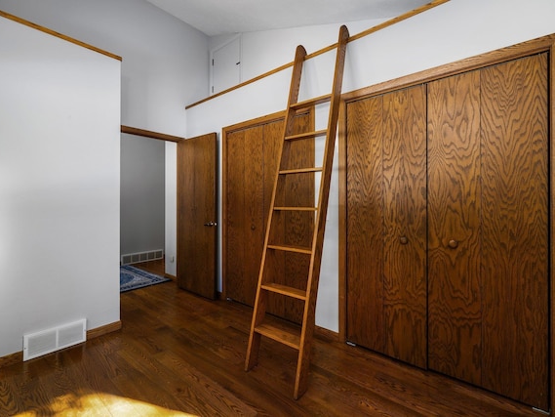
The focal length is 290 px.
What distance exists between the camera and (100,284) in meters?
2.55

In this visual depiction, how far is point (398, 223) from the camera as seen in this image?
6.62 feet

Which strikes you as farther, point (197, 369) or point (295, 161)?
point (295, 161)

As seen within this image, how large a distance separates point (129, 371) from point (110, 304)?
82cm

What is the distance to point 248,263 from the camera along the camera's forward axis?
309 centimetres

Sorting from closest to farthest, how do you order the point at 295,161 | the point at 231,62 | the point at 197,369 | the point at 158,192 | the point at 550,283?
the point at 550,283, the point at 197,369, the point at 295,161, the point at 231,62, the point at 158,192

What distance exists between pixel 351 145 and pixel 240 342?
1.82 m

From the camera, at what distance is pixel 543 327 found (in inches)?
59.9

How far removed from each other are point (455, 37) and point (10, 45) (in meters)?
2.99

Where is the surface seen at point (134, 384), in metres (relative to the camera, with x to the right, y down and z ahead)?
(-0.91, 1.11, 1.84)

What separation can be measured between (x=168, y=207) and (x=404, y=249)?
3325mm

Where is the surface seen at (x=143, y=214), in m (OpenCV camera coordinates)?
(-2.61, 0.11, 5.69)

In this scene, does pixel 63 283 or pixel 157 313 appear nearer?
pixel 63 283

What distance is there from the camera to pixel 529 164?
1.55 metres

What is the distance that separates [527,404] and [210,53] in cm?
474

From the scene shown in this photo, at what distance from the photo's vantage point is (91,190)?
2.46m

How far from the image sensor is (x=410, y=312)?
77.8 inches

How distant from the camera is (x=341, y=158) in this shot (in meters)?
2.29

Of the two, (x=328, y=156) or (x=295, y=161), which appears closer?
(x=328, y=156)

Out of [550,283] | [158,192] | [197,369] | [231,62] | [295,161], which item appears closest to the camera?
[550,283]

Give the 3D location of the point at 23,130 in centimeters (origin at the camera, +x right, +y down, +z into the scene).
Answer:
(-184, -57, 212)

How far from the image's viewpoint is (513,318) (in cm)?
160

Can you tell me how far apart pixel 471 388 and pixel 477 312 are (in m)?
0.48
